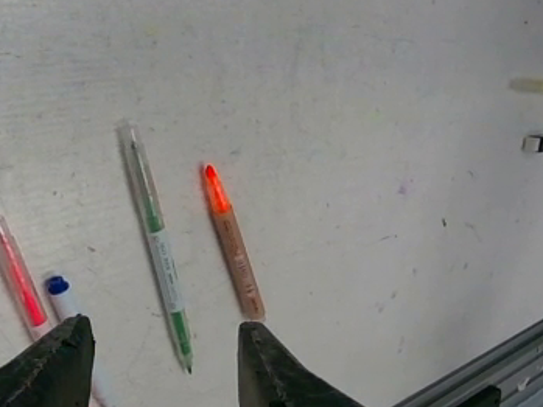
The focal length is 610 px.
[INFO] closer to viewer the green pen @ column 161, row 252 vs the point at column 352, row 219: The green pen @ column 161, row 252
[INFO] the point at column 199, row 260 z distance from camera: 0.332 meters
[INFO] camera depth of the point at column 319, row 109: 0.373 meters
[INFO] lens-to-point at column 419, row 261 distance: 0.491 meters
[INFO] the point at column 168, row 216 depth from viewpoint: 0.311 meters
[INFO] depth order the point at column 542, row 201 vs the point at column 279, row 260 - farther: The point at column 542, row 201
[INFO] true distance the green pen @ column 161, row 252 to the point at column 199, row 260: 0.035 meters
